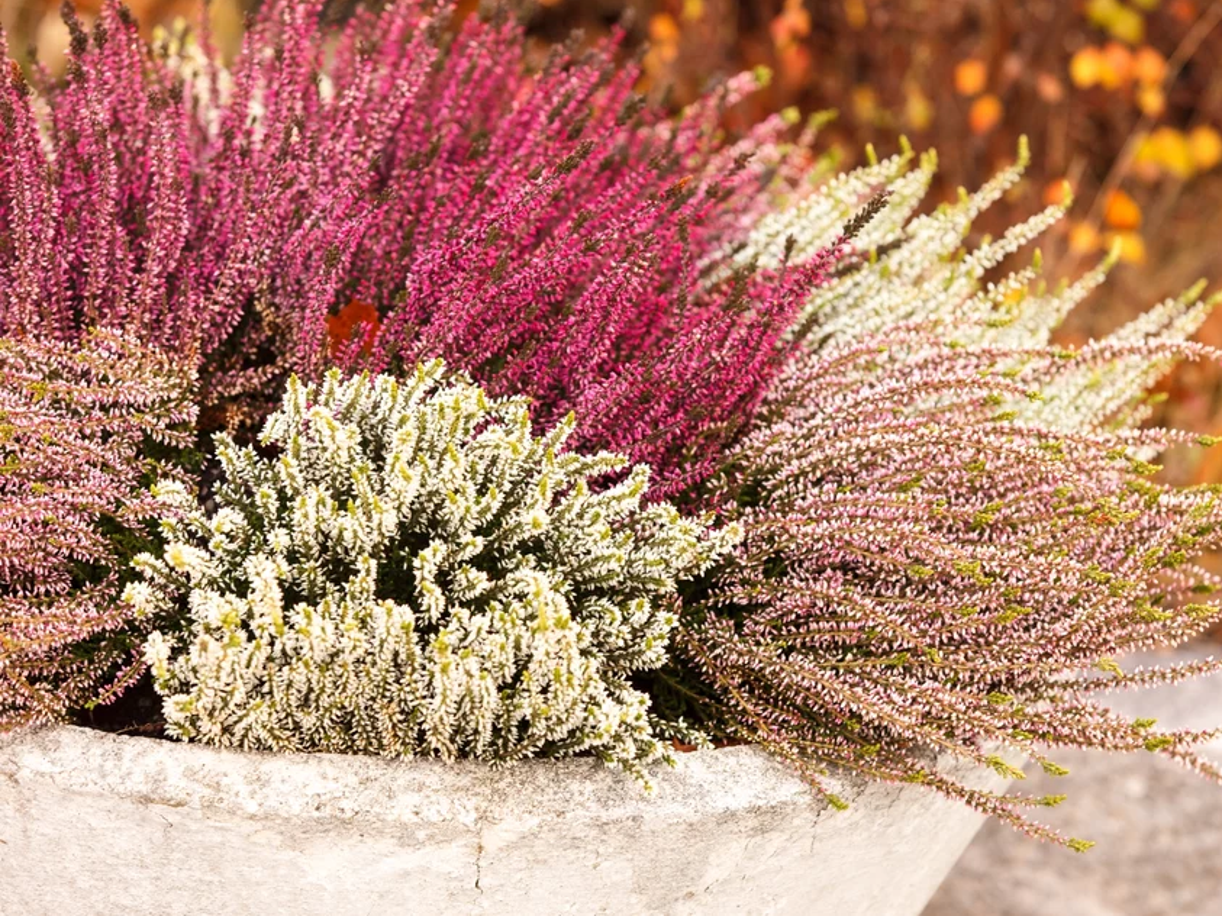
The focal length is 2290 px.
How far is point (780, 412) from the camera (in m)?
0.955
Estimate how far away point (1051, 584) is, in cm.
91.8
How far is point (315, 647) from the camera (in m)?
0.825
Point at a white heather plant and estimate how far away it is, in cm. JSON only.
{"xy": [421, 584], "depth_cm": 83.5}
